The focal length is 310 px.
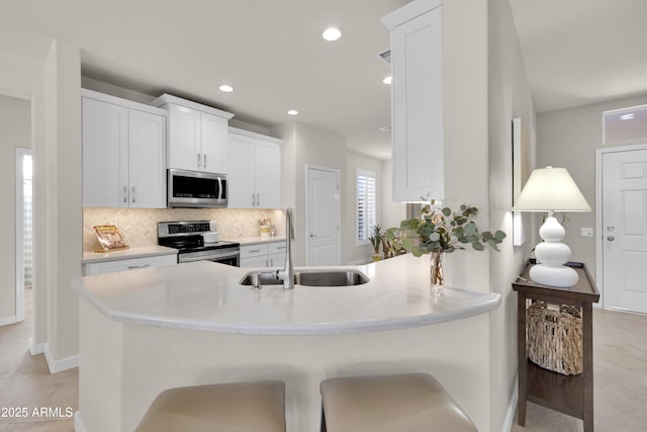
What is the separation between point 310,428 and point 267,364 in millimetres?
363

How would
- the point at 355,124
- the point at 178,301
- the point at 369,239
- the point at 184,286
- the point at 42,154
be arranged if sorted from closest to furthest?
the point at 178,301, the point at 184,286, the point at 42,154, the point at 355,124, the point at 369,239

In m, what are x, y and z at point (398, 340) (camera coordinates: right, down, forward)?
(0.33, 0.54, 1.36)

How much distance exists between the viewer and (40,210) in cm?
289

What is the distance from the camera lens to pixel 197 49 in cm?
266

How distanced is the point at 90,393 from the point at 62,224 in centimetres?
155

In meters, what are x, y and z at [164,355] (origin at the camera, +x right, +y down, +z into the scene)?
(-0.66, 0.58, 1.31)

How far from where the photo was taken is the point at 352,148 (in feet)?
22.1

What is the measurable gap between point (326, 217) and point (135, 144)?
302 centimetres

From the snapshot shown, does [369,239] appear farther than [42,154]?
Yes

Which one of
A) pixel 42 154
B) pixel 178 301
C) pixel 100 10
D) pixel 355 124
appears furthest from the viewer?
pixel 355 124

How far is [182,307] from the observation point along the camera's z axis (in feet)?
4.10

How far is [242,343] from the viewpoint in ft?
4.32

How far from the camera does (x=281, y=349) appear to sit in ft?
4.34

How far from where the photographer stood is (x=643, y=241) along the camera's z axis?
12.2 ft

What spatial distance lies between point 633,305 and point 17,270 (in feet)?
24.2

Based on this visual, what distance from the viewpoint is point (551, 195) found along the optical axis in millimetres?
1828

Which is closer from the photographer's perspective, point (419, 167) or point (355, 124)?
point (419, 167)

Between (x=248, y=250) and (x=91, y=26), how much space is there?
104 inches

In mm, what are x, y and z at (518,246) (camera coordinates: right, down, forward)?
(1398, 218, 2254)

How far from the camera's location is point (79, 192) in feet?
8.77

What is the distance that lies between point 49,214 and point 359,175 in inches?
225

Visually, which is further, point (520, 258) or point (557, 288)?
point (520, 258)
